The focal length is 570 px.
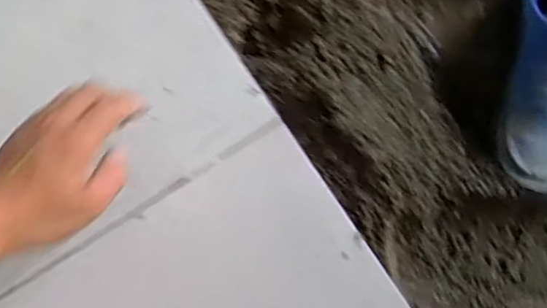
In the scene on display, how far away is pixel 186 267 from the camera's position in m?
0.477

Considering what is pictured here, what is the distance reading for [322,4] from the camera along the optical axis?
0.531 m

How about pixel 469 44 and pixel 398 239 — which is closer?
pixel 398 239

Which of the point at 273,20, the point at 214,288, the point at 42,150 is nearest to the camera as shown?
the point at 42,150

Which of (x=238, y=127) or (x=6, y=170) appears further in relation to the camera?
(x=238, y=127)

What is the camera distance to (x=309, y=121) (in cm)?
50.5

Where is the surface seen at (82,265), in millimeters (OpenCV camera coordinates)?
(-159, 93, 482)

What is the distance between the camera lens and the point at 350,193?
48.8 cm

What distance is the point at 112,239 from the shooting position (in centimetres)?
48.4

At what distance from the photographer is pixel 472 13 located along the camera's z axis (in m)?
0.607

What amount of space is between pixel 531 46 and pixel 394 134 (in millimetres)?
172

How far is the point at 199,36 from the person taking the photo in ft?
1.652

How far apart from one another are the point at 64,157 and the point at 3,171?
0.141 ft

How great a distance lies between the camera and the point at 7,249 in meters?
0.374

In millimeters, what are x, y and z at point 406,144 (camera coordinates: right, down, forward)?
(117, -9, 503)

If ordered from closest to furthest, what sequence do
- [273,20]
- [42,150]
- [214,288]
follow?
[42,150] < [214,288] < [273,20]

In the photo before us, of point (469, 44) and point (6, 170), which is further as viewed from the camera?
point (469, 44)

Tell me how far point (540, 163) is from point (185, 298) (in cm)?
33.4

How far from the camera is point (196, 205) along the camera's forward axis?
0.486 metres

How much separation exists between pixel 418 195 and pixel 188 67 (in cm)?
22.9

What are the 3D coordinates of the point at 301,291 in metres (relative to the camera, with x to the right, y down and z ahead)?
(0.023, 0.112, 0.469)

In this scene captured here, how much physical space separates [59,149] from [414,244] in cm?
30.4

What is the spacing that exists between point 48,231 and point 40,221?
0.010 metres
